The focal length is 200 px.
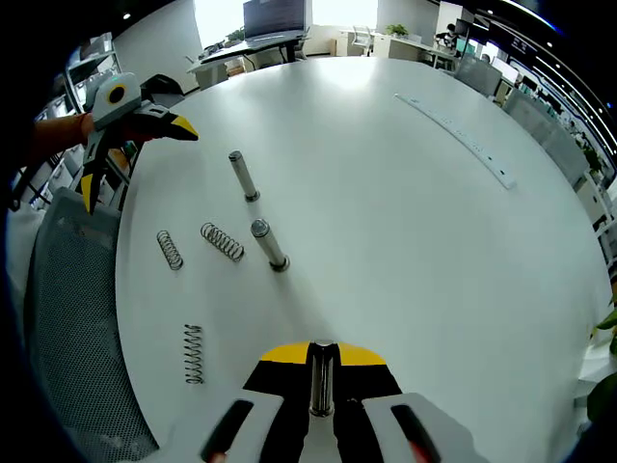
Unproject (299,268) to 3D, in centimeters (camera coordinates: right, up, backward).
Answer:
(-1.6, -1.9, -16.6)

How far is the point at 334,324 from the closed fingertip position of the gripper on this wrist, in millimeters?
21

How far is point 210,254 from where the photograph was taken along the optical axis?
0.174 m

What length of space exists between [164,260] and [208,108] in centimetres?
37.6

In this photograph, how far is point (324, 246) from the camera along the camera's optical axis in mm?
174

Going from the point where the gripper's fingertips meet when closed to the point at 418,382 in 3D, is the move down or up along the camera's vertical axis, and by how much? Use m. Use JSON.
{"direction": "down", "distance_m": 0.045}

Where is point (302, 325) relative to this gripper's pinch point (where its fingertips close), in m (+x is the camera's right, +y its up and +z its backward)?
(-0.017, 0.002, -0.020)

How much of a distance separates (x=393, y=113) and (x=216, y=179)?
0.990 feet

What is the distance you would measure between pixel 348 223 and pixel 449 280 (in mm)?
108

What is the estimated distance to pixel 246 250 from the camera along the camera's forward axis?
0.174 m

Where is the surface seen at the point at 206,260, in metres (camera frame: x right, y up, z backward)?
(-0.105, -0.014, -0.170)

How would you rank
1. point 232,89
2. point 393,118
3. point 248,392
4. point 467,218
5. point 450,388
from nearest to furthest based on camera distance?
point 248,392 < point 450,388 < point 467,218 < point 393,118 < point 232,89

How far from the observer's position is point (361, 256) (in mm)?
169

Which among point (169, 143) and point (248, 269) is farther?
point (169, 143)

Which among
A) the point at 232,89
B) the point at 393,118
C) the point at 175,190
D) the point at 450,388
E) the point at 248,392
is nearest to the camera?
the point at 248,392

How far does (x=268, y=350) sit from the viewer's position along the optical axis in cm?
13.7

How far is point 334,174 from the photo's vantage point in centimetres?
21.2

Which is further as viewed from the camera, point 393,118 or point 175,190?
point 393,118

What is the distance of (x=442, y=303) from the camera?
147mm

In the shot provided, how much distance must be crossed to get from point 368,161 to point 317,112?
14.4 centimetres

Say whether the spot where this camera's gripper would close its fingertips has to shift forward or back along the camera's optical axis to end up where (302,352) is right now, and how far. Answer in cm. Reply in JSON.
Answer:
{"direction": "back", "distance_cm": 3.8}

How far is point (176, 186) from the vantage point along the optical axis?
0.220m

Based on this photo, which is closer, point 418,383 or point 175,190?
point 418,383

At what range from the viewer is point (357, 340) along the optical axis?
13.9 cm

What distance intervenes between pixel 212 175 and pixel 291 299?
18.6 cm

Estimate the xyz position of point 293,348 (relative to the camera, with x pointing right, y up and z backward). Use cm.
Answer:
(-1.2, -5.0, -9.0)

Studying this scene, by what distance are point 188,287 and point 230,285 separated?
0.047 metres
